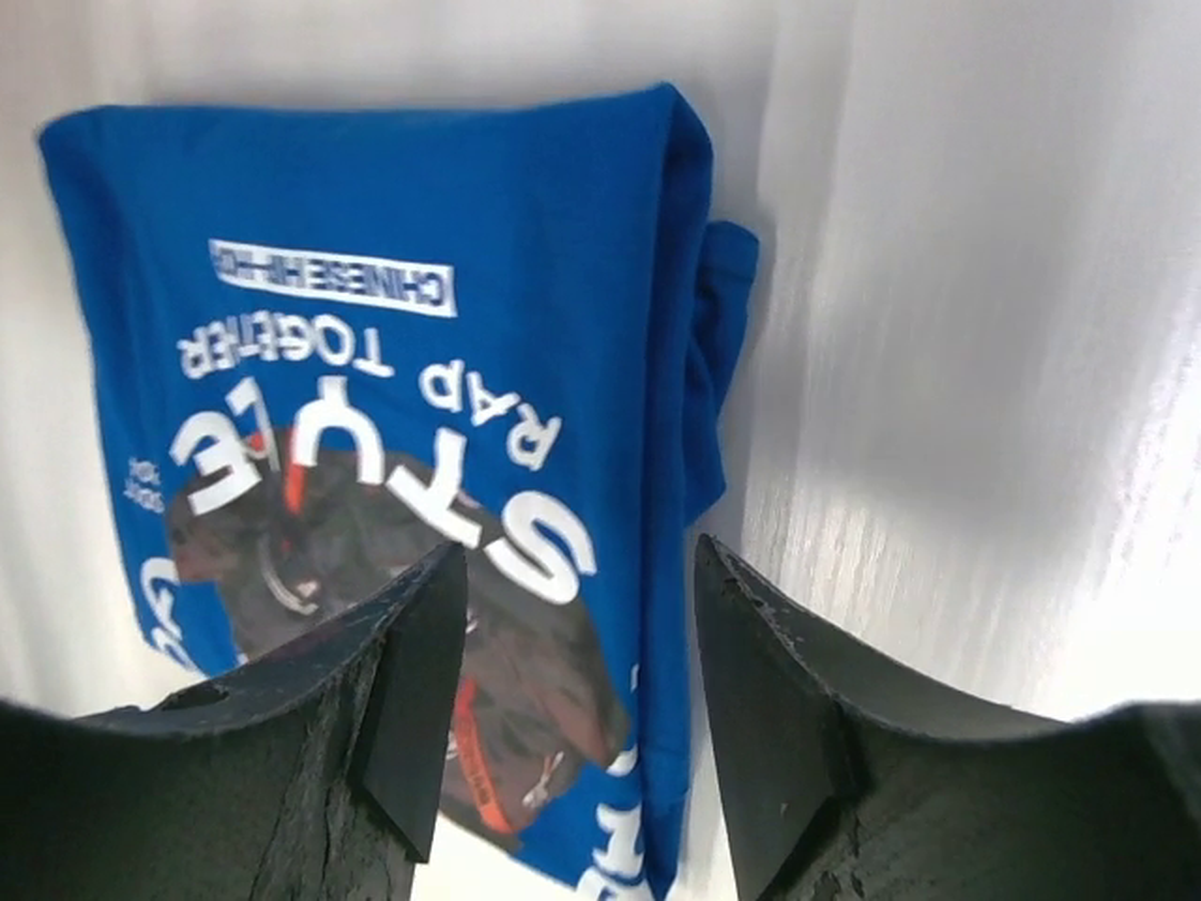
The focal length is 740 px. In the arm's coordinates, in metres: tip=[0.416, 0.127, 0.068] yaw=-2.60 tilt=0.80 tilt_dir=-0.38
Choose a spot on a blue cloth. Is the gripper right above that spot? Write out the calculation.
Blue cloth: pixel (389, 333)
Spot straight below the gripper: (619, 532)
Gap right in the picture ≈ -0.060 m
Gap up in the picture ≈ 0.040 m
Picture right, in the arm's axes = (cos(yaw), sin(yaw)) = (cos(-2.60), sin(-2.60)) = (-0.857, -0.516)
Picture up, in the arm's axes = (-sin(yaw), cos(yaw)) = (0.516, -0.857)
Move = gap right × picture right + gap up × picture up = -0.060 × (-0.857, -0.516) + 0.040 × (0.516, -0.857) = (0.072, -0.003) m
New position = tip + move = (0.416, 0.127) + (0.072, -0.003) = (0.488, 0.124) m
Distance to move = √(0.072² + (-0.003)²) = 0.072 m
Lined up (within 0.02 m)? 0.072 ≥ 0.02, so no
